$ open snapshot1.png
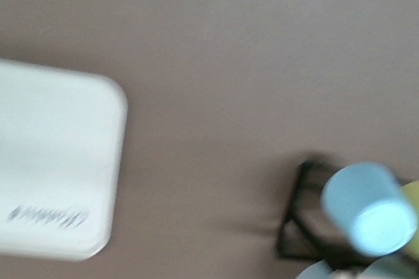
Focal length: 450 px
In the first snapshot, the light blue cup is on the right.
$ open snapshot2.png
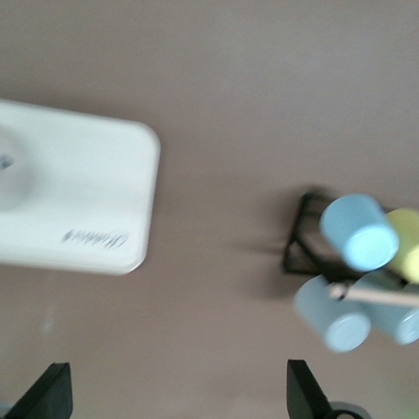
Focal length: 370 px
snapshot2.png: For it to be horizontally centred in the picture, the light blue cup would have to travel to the left.
